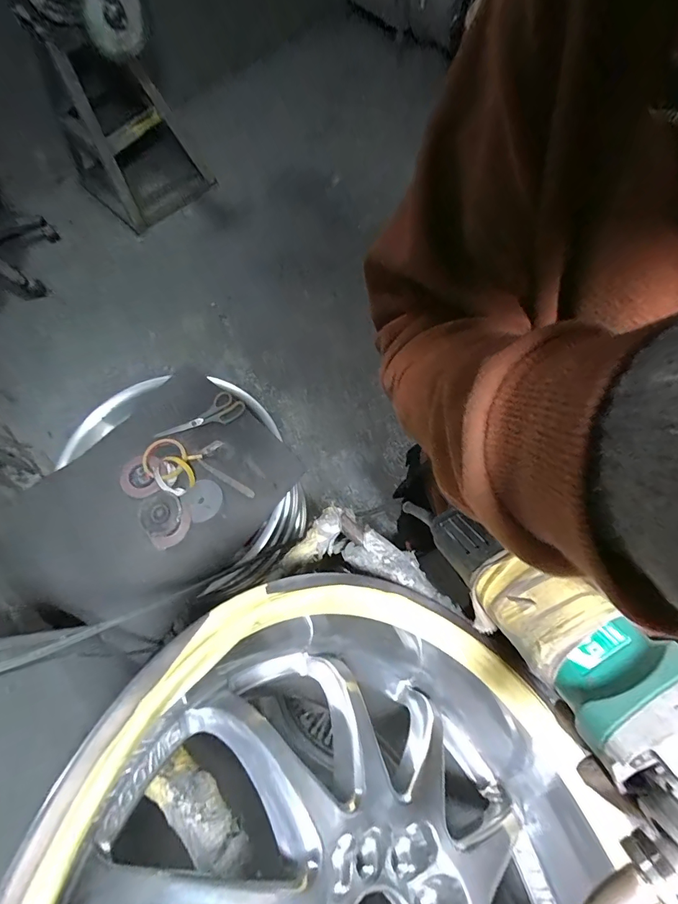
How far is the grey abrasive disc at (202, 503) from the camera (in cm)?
81.7
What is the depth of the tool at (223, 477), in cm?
83.8
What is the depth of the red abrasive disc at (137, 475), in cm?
82.7
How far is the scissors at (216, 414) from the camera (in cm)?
87.5
